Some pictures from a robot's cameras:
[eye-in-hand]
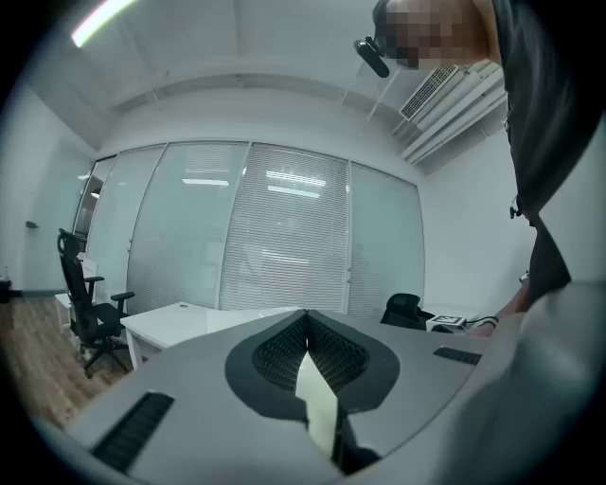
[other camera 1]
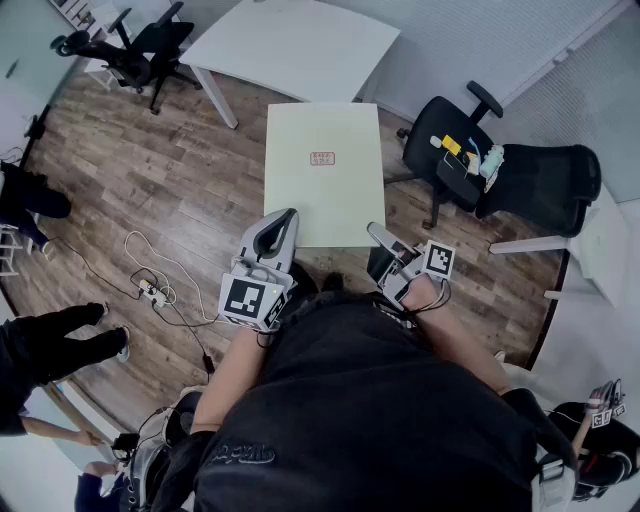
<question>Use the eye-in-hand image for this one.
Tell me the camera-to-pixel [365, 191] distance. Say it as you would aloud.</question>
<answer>one hundred thirty-seven centimetres</answer>
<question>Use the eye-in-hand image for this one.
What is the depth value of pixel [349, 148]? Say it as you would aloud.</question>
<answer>one hundred forty-four centimetres</answer>
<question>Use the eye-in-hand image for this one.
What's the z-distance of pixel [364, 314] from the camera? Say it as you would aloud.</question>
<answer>one hundred sixteen centimetres</answer>
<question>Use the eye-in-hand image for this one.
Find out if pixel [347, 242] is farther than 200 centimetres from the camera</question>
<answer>no</answer>
